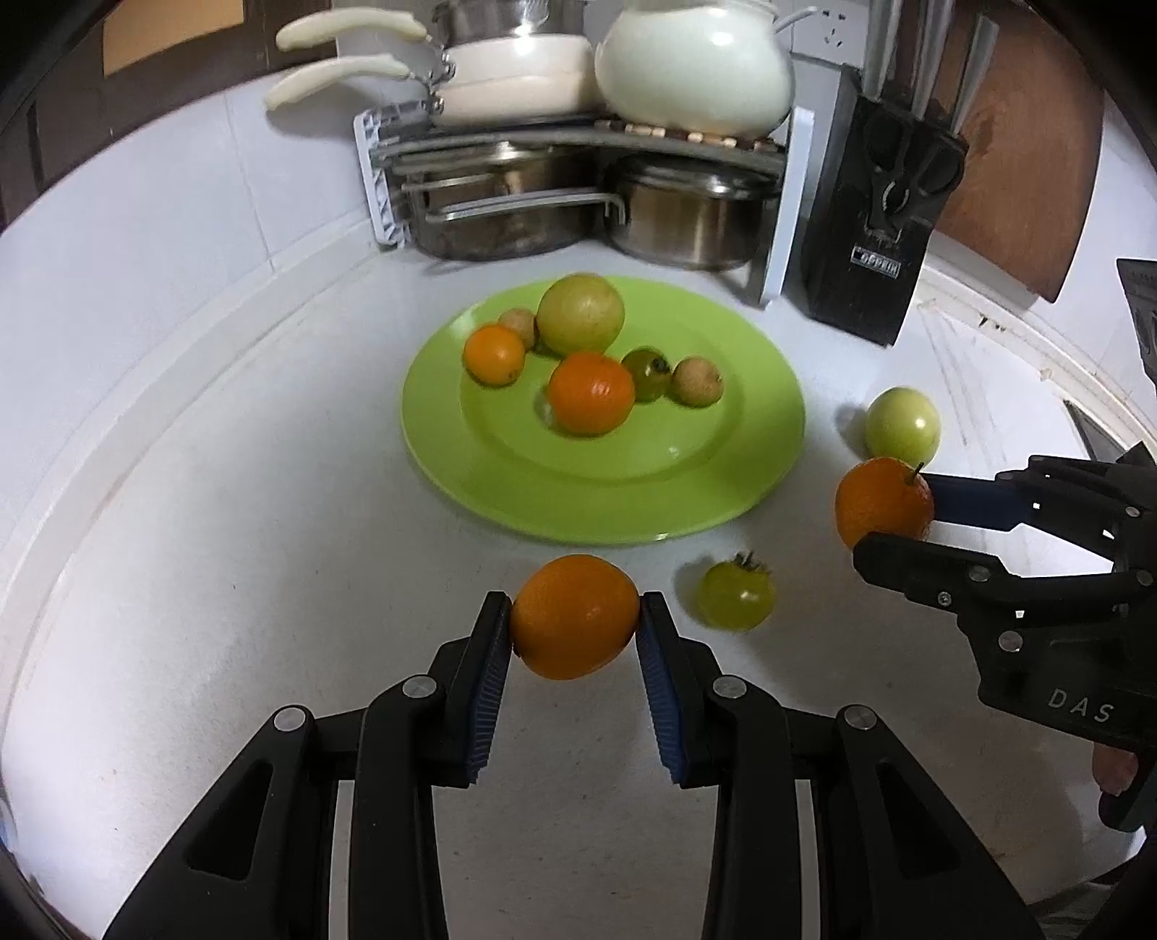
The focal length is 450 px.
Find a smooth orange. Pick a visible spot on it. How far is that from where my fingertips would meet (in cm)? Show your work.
Where the fingertips would meet: at (572, 606), depth ≈ 13.1 cm
Smooth orange: at (576, 612), depth ≈ 10.3 cm
Ahead = object depth - fingertip depth = 10.3 - 13.1 = -2.8 cm
Right of the fingertips ≈ 0.1 cm
Down from the fingertips ≈ -0.6 cm
Total distance = √(ahead² + right² + down²) = √((-2.8)² + 0.1² + (-0.6)²) = 2.9 cm
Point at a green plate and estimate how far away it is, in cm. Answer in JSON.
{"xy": [672, 471], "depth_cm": 20.1}
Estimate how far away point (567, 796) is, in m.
0.125
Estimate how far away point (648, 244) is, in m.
0.343
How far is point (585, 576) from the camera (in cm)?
10.9
